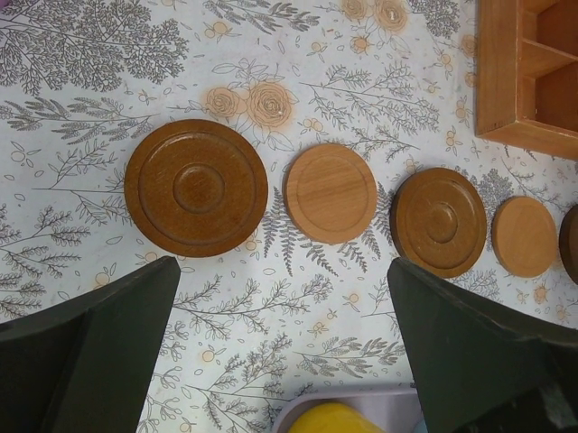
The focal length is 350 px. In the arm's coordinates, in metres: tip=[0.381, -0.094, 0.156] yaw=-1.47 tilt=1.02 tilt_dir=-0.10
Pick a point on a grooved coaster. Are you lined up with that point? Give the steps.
Grooved coaster: at (195, 182)
Going straight down, the gripper lands at: (228, 263)
Gap right in the image ≈ -0.029 m
Gap up in the image ≈ 0.063 m
Image right, in the arm's axes = (cos(yaw), sin(yaw)) = (cos(-1.47), sin(-1.47)) = (0.101, -0.995)
Image up, in the arm's axes = (-sin(yaw), cos(yaw)) = (0.995, 0.101)
Move = gap right × image right + gap up × image up = -0.029 × (0.101, -0.995) + 0.063 × (0.995, 0.101) = (0.060, 0.035) m
Goal = tip + move = (0.381, -0.094) + (0.060, 0.035) = (0.441, -0.059) m
Distance to move = √(0.060² + 0.035²) = 0.069 m
Lined up (within 0.02 m)? 0.069 ≥ 0.02, so no
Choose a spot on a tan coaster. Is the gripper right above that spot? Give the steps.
Tan coaster: at (330, 184)
Going straight down, the gripper lands at: (228, 263)
Gap right in the image ≈ 0.087 m
Gap up in the image ≈ 0.071 m
Image right, in the arm's axes = (cos(yaw), sin(yaw)) = (cos(-1.47), sin(-1.47)) = (0.101, -0.995)
Image up, in the arm's axes = (-sin(yaw), cos(yaw)) = (0.995, 0.101)
Move = gap right × image right + gap up × image up = 0.087 × (0.101, -0.995) + 0.071 × (0.995, 0.101) = (0.079, -0.079) m
Goal = tip + move = (0.381, -0.094) + (0.079, -0.079) = (0.460, -0.173) m
Distance to move = √(0.079² + (-0.079)²) = 0.112 m
Lined up (within 0.02 m)? 0.112 ≥ 0.02, so no
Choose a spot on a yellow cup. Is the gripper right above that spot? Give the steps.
Yellow cup: at (328, 417)
Going straight down, the gripper lands at: (228, 263)
Gap right in the image ≈ 0.075 m
Gap up in the image ≈ -0.118 m
Image right, in the arm's axes = (cos(yaw), sin(yaw)) = (cos(-1.47), sin(-1.47)) = (0.101, -0.995)
Image up, in the arm's axes = (-sin(yaw), cos(yaw)) = (0.995, 0.101)
Move = gap right × image right + gap up × image up = 0.075 × (0.101, -0.995) + (-0.118) × (0.995, 0.101) = (-0.110, -0.087) m
Goal = tip + move = (0.381, -0.094) + (-0.110, -0.087) = (0.271, -0.181) m
Distance to move = √((-0.110)² + (-0.087)²) = 0.140 m
Lined up (within 0.02 m)? 0.140 ≥ 0.02, so no
